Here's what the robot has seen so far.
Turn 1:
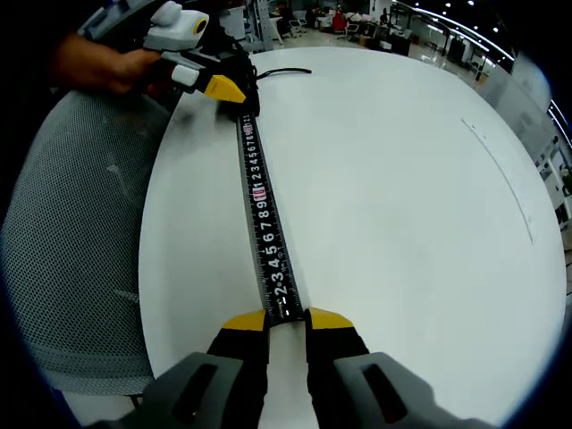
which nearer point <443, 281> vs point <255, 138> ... point <443, 281>
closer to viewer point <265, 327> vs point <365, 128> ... point <265, 327>
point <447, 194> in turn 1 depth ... 16 centimeters
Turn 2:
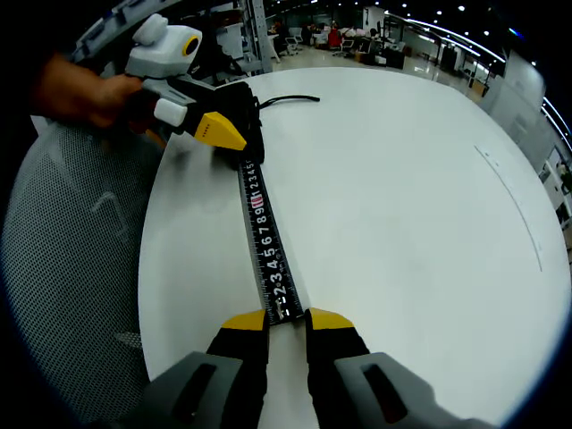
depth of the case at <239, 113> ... 16 centimeters
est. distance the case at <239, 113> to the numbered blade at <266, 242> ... 13 centimeters
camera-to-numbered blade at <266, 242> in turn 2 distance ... 14 centimeters
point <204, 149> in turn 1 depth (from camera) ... 21 centimeters
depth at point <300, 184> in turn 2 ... 19 centimeters
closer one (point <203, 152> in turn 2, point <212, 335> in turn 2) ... point <212, 335> in turn 2
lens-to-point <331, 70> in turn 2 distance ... 41 centimeters
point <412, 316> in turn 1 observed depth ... 12 centimeters
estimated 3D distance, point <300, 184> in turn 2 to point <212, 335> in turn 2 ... 16 centimeters
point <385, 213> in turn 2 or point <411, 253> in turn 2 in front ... point <411, 253> in turn 2
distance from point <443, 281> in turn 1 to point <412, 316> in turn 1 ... 5 centimeters
